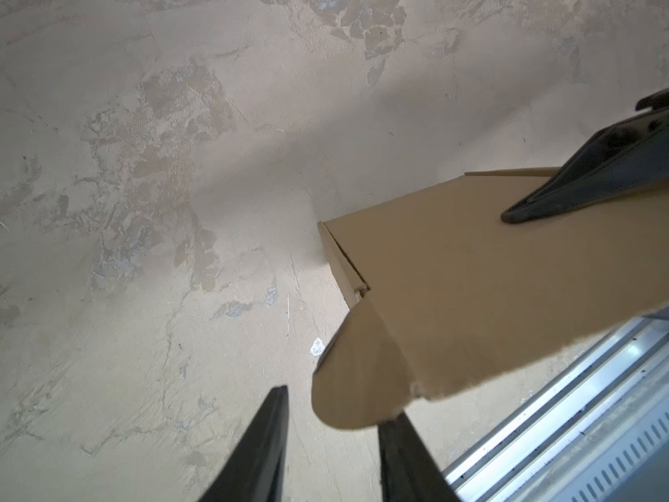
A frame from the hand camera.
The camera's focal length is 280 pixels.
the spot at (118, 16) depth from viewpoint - 28 cm
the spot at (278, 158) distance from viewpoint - 29 cm
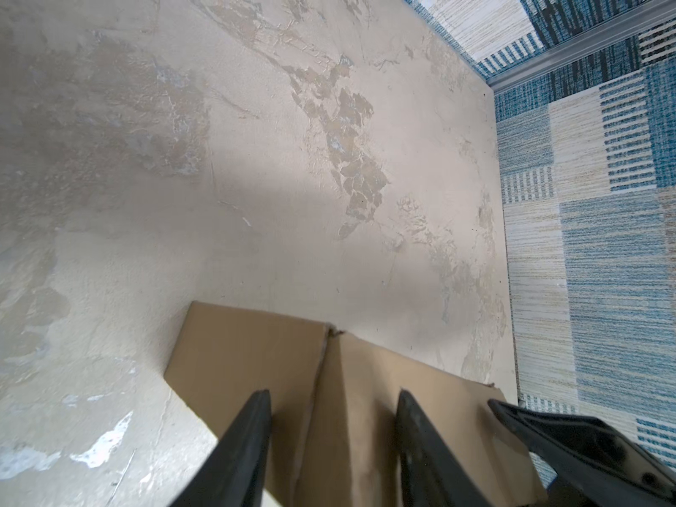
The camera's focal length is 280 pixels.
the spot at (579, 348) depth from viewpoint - 63 cm
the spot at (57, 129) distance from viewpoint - 16 cm
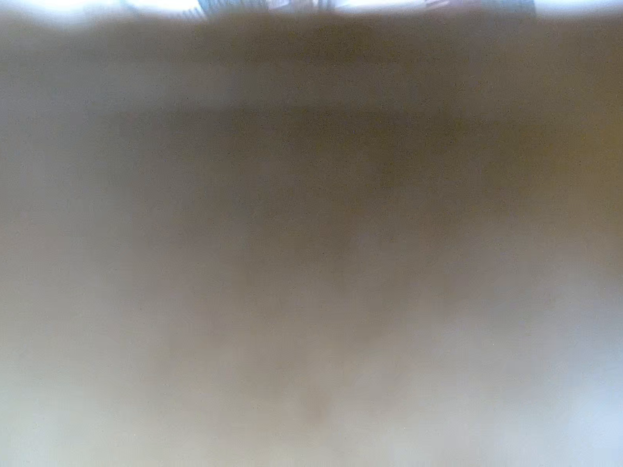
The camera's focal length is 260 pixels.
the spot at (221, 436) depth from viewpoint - 4 cm
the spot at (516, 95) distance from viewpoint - 3 cm
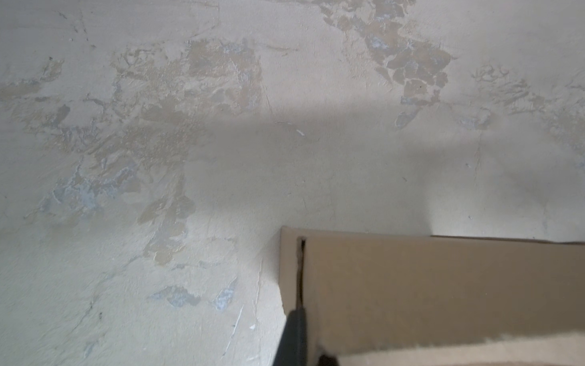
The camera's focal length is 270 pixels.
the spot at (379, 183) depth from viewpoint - 27 cm
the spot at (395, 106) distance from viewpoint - 29 cm
